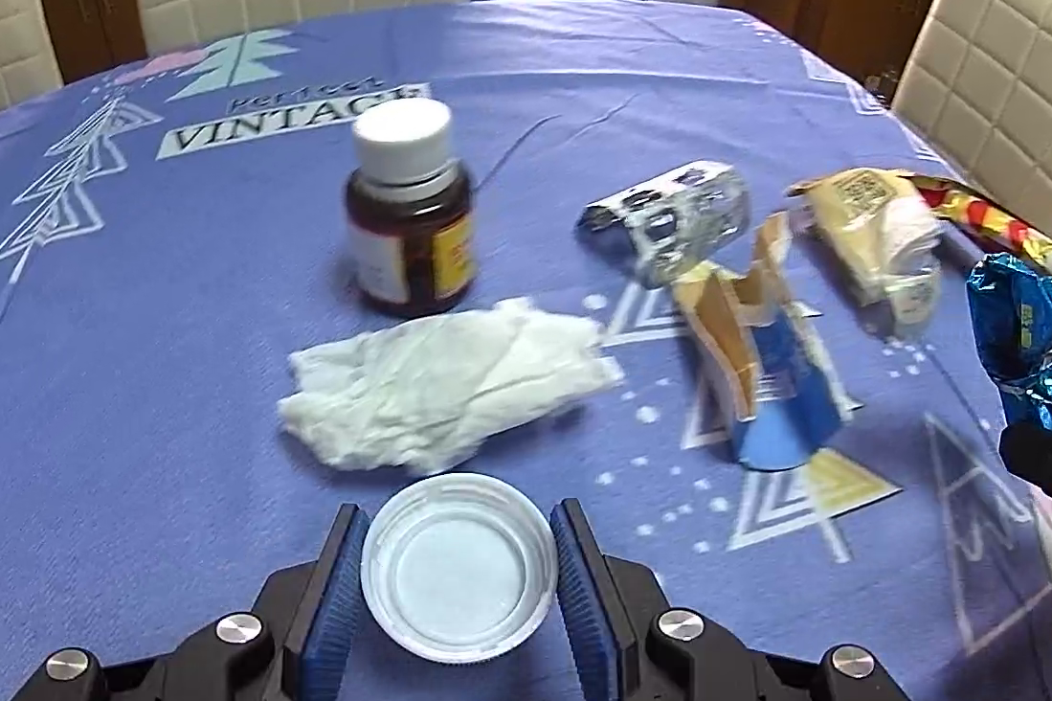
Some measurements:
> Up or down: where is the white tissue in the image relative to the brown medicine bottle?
Down.
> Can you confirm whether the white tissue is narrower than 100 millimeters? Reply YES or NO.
YES.
